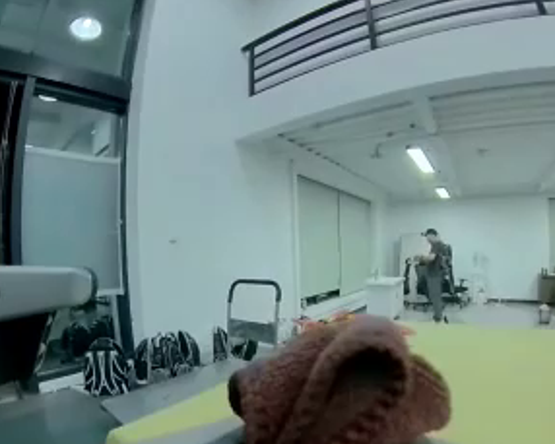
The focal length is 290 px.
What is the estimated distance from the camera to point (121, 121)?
9.127 feet

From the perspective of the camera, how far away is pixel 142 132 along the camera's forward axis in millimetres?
2569

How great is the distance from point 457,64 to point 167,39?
2.701 metres

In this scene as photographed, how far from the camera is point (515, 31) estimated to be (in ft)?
5.628

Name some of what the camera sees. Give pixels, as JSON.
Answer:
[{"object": "cloth", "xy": [326, 396]}]

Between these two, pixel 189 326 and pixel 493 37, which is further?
pixel 189 326

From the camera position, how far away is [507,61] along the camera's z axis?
1.777 metres

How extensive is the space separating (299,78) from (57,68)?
2.259 metres

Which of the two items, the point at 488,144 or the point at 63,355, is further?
the point at 488,144

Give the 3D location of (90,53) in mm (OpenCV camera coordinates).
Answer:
(-1862, -1740, 2580)

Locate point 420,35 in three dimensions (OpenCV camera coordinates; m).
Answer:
(1.270, -1.772, 2.392)

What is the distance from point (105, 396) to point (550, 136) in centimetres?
574.7

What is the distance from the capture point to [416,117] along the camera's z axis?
3.224m

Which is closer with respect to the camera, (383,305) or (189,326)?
(189,326)

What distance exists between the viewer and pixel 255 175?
3.721m

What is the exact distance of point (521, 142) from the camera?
11.229 feet

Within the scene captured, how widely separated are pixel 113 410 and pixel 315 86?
3.100 metres

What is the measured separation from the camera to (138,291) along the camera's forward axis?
2422 millimetres
